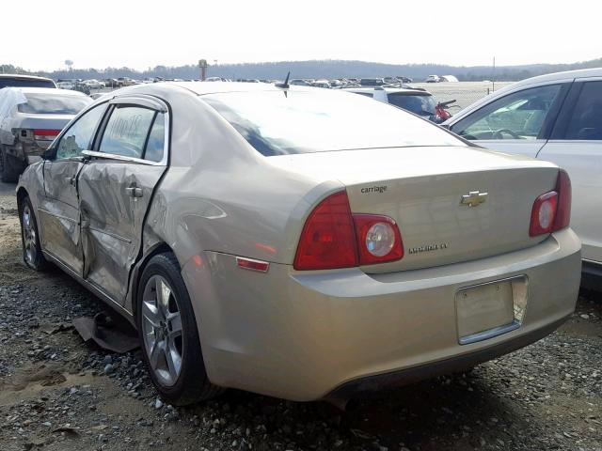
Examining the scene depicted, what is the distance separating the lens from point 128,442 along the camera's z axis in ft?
8.93

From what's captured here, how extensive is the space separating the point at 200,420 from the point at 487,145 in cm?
332

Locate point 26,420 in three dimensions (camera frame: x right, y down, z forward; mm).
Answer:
(-1294, 921, 2893)

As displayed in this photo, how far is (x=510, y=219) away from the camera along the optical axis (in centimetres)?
269

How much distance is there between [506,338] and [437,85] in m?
47.1

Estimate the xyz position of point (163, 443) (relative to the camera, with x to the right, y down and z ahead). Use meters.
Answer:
(-0.61, 0.97, 2.72)

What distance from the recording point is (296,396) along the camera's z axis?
2383 mm

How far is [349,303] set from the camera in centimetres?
221

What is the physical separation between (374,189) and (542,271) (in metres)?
0.91

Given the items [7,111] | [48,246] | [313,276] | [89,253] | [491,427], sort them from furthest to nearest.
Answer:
[7,111], [48,246], [89,253], [491,427], [313,276]

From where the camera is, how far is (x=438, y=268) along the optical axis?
2.46 m

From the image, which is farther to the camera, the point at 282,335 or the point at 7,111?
the point at 7,111

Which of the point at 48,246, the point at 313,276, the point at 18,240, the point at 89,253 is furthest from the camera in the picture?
the point at 18,240

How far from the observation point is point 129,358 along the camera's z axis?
3555 mm

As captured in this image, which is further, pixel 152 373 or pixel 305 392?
pixel 152 373

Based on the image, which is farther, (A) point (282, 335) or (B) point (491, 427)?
(B) point (491, 427)

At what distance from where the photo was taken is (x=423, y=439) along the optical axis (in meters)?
2.73

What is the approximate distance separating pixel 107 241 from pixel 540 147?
3.16 m

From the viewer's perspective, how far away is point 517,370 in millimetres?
3428

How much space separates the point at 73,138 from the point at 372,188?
286 cm

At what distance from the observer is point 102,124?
3.98 metres

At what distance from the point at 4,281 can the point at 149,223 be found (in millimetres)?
2609

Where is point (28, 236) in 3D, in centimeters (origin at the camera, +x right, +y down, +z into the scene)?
(-236, 9, 530)
